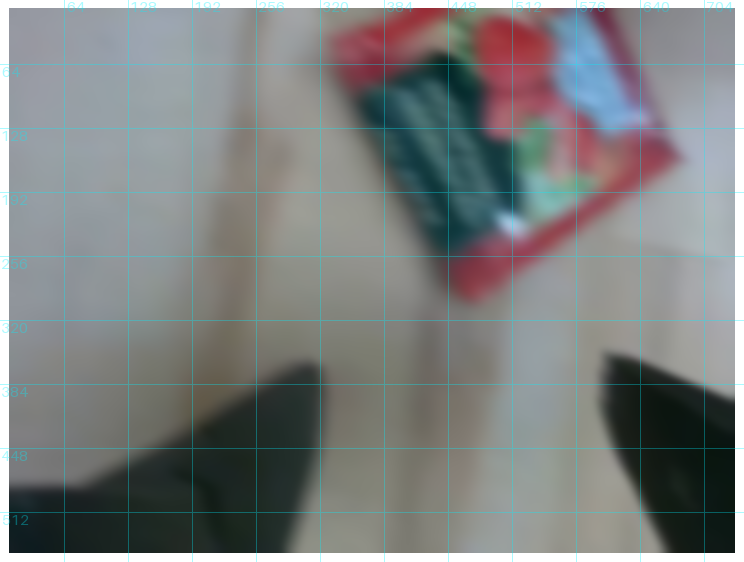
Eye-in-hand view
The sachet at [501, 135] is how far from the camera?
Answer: The sachet at [501, 135] sits 4.7 inches from the camera.
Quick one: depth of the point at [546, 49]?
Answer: From where the picture was taken, the point at [546, 49] is about 4.7 inches away.
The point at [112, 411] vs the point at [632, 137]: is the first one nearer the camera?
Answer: yes
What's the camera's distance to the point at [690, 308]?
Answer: The point at [690, 308] appears at a camera distance of 5.3 inches.
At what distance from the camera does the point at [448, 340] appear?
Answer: Along the camera's viewing axis, the point at [448, 340] is 4.7 inches out.
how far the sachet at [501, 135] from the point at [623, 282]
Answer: Measured in 3D, the distance from the sachet at [501, 135] to the point at [623, 282] is 2.1 inches.
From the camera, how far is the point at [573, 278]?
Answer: The photo places the point at [573, 278] at a depth of 4.9 inches.
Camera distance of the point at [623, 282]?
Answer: From the viewpoint of this photo, the point at [623, 282] is 5.1 inches away.
